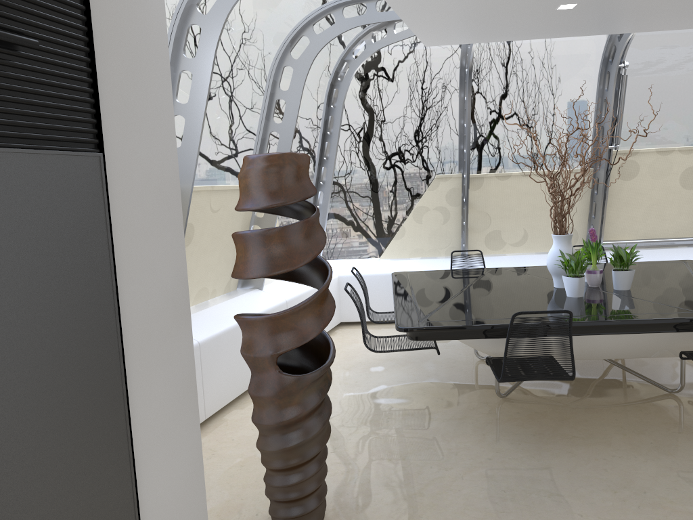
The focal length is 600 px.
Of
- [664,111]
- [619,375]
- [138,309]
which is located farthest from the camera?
[664,111]

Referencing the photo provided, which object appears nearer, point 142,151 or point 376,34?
point 142,151

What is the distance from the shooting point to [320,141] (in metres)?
6.99

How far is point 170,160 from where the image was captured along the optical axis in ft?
7.40

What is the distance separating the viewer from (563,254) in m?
4.49

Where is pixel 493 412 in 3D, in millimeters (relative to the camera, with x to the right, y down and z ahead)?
(1056, 1095, 4305)

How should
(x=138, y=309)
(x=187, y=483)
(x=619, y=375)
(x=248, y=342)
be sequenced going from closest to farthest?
(x=138, y=309) < (x=187, y=483) < (x=248, y=342) < (x=619, y=375)

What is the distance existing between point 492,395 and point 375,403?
91 cm

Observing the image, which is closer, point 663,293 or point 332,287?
point 663,293

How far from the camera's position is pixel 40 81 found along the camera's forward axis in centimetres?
167

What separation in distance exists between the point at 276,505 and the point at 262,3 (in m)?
3.57

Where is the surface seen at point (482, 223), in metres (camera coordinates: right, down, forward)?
(1.67, -0.44, 7.35)

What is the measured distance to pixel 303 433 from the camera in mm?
2820

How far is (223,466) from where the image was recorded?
3.68 m

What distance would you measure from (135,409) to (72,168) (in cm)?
83

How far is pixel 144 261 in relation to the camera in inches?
82.9

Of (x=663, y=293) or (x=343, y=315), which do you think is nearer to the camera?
(x=663, y=293)

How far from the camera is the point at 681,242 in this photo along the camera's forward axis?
7234 millimetres

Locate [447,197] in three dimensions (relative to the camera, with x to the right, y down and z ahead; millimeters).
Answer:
(1220, -755, 7234)

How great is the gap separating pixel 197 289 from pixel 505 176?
12.9 ft

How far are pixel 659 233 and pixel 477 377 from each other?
372cm

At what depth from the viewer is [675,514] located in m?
2.91

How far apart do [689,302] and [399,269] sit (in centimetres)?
352
